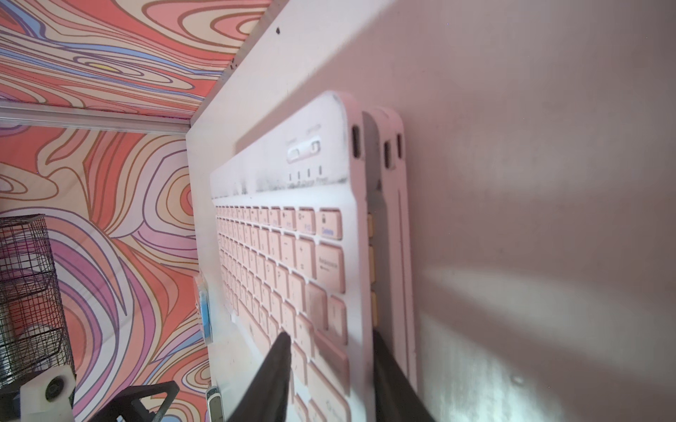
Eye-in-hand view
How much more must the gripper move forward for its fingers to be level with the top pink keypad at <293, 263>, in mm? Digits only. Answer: 29
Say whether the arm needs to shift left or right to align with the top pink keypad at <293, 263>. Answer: left
